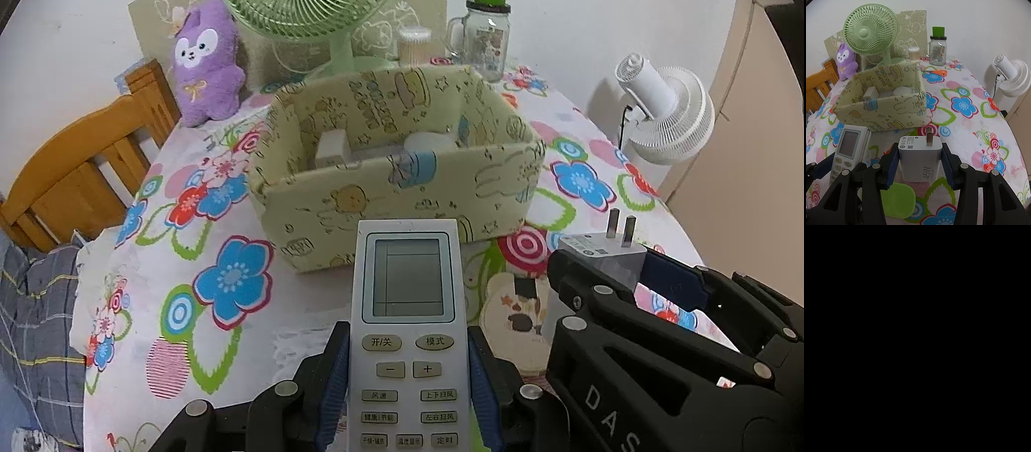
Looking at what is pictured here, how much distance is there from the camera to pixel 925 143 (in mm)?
106

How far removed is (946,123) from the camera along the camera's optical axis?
9.73 inches

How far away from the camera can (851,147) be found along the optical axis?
0.365 feet

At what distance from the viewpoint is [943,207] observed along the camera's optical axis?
128 millimetres

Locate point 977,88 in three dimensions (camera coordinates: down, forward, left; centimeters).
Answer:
(-8.9, 33.4, -21.0)

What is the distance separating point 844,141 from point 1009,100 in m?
1.41

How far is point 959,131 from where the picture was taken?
0.23 m

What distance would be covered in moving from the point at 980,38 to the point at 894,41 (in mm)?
501

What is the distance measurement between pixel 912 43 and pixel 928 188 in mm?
605

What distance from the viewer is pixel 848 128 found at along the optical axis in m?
0.13

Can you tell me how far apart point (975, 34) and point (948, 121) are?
1.901 ft

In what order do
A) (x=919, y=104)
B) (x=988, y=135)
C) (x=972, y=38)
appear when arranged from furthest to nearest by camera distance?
(x=972, y=38) > (x=988, y=135) > (x=919, y=104)

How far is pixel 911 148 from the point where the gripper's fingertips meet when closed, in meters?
0.03

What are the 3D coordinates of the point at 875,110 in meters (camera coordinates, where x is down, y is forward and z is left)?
(-0.004, 0.179, 0.077)

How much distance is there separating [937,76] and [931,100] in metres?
0.14

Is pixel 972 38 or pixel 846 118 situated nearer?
pixel 846 118

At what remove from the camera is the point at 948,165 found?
7.5 centimetres

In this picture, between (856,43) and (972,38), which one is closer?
(856,43)

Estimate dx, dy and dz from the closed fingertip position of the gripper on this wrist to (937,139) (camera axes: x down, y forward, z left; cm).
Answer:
(-1.5, -1.4, -1.8)

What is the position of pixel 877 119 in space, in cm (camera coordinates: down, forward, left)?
(1.4, 20.0, 8.1)

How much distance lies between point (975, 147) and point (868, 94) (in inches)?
11.82

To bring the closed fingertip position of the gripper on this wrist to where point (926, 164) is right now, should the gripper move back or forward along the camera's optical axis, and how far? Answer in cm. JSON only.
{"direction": "back", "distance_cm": 2.2}

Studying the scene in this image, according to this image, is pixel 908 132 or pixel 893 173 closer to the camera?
pixel 893 173

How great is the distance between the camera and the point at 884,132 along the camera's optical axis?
0.24 m

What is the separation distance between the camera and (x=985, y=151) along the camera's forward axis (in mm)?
189

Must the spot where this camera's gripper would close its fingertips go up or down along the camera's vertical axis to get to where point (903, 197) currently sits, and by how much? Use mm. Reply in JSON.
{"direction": "down", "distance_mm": 105}

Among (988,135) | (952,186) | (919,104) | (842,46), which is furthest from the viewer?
(842,46)
